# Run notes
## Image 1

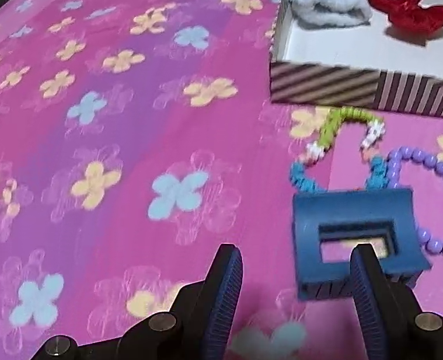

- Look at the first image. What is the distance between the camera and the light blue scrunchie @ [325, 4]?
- Estimated at 30.5 centimeters.
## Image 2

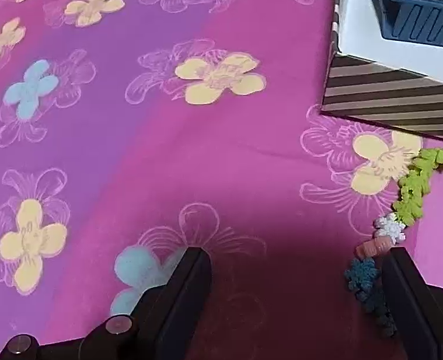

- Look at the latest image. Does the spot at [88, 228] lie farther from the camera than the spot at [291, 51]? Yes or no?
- no
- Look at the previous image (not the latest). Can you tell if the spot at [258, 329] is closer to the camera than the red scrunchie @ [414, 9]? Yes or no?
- yes
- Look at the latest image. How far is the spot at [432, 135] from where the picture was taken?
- It's 14.1 centimeters away.
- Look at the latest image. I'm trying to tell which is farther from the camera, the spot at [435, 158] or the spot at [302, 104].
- The spot at [302, 104] is the more distant one.
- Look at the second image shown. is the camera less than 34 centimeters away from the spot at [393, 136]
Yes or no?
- yes
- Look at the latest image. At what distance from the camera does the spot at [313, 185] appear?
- Looks like 14.1 centimeters.
